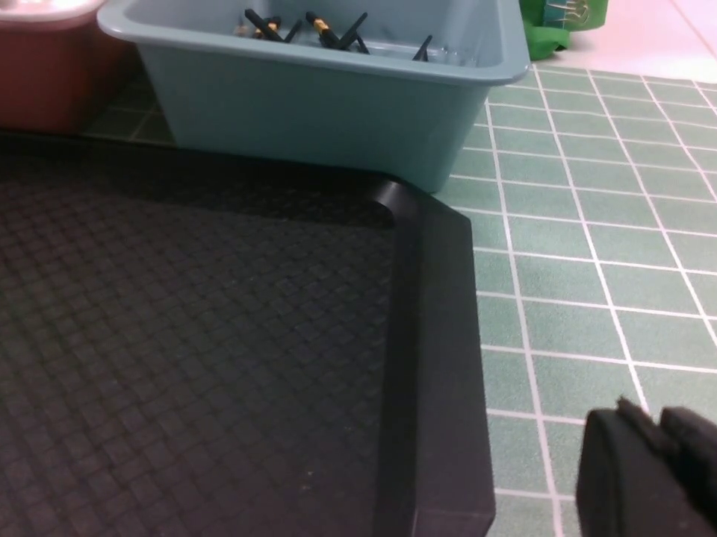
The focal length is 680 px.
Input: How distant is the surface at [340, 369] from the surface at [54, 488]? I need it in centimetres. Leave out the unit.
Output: 12.3
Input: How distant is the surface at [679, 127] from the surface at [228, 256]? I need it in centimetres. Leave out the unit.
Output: 39.3
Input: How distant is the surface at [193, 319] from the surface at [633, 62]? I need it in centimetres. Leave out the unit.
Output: 53.1
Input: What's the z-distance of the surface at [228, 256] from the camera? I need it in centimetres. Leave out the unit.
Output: 37.3
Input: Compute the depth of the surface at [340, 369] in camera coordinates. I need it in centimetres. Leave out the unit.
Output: 31.2
